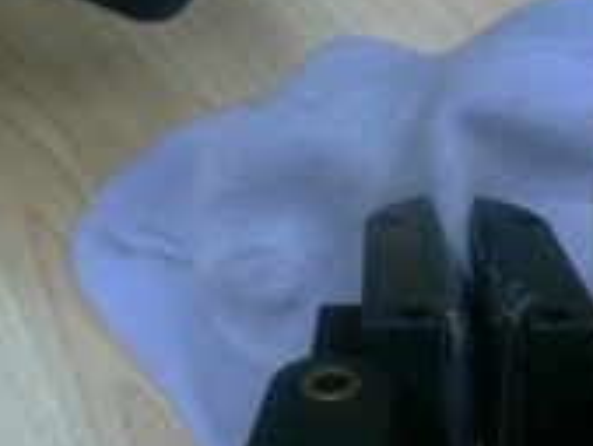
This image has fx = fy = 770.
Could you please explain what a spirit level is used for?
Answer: A spirit level is used to check whether a surface is perfectly horizontal or vertical.
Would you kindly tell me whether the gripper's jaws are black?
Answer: Yes, the gripper's jaws are black.
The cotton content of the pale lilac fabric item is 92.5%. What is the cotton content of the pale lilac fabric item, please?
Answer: 92.5%
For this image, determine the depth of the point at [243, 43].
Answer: 0.213 metres.
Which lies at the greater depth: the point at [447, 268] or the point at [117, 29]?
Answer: The point at [117, 29].
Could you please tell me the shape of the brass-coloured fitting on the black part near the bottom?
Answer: A round ring
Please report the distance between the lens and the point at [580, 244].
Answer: 0.100 metres.
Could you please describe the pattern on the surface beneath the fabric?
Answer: It has a light brown wood-grain pattern.
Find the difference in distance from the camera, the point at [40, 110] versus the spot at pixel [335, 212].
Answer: 0.093 metres.
